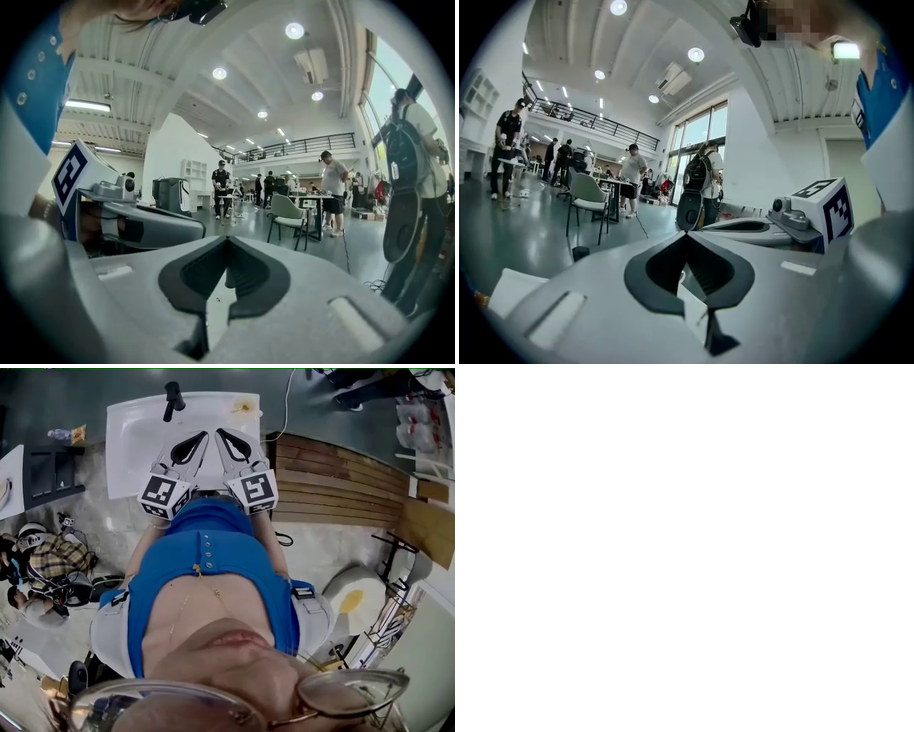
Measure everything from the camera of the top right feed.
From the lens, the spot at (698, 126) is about 177.5 inches away.
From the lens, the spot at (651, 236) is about 61.5 inches away.
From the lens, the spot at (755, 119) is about 90.8 inches away.
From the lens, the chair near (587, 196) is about 34.7 inches away.
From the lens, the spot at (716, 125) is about 146.5 inches away.
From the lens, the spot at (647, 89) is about 175.9 inches away.
